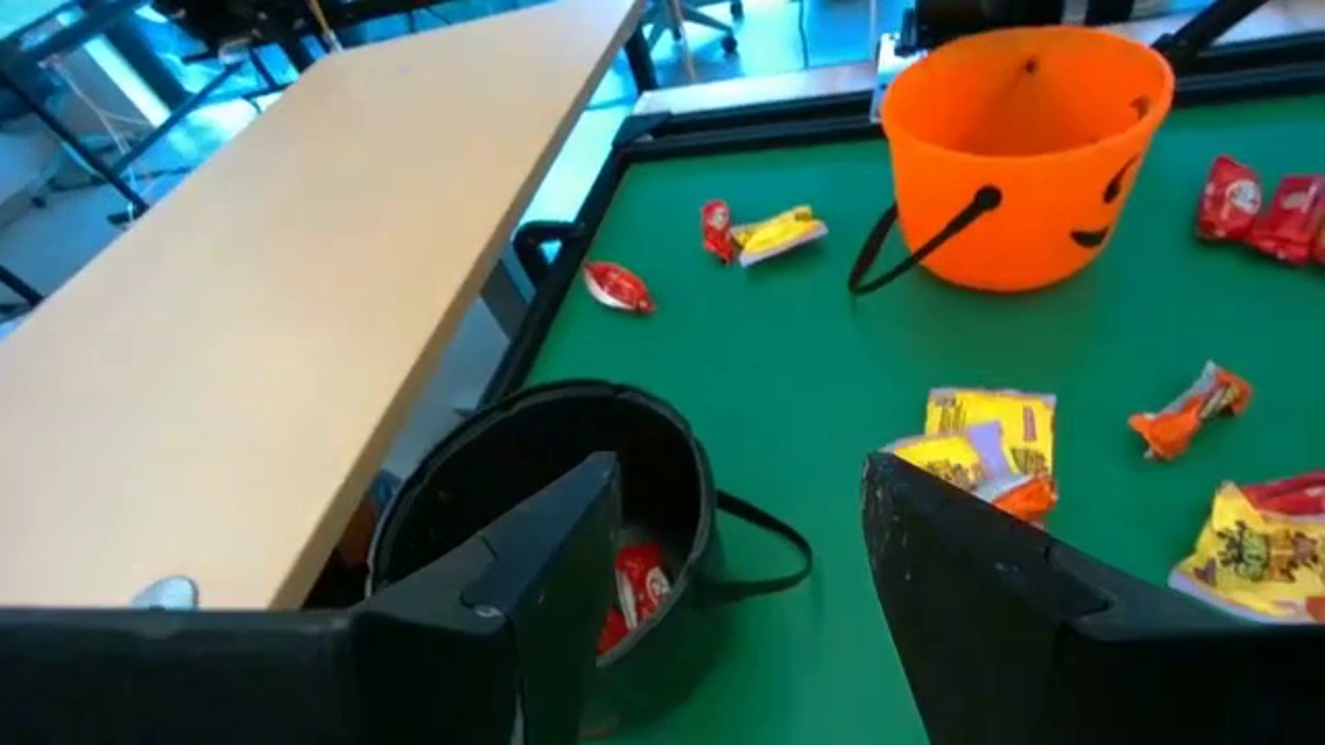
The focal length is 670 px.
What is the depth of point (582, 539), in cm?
7.7
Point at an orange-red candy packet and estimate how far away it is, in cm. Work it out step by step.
Pixel: (1216, 394)
Endpoints: (1146, 442), (1239, 377)
Size in the image = √((1239 - 1146)² + (442 - 377)²) = 113 px
Real size ≈ 6.7 cm
Depth = focal length · real size / size in the image = 670 · 6.7 / 113 = 39.7 cm
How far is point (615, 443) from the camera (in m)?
0.403
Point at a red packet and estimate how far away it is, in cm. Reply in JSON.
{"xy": [1230, 197], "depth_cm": 48.6}
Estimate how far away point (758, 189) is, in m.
0.681
